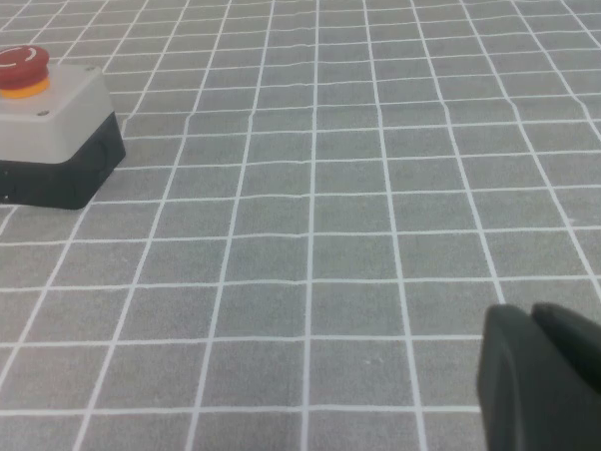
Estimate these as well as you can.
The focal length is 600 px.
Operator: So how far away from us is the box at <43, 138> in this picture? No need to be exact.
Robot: approx. 357 mm
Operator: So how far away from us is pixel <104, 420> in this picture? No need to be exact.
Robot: approx. 266 mm
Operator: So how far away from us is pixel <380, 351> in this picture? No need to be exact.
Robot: approx. 284 mm
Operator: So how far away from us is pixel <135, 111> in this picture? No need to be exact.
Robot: approx. 491 mm
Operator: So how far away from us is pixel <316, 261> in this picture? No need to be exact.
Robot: approx. 335 mm
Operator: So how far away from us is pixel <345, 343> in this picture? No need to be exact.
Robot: approx. 289 mm
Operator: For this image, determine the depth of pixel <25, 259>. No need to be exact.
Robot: approx. 355 mm
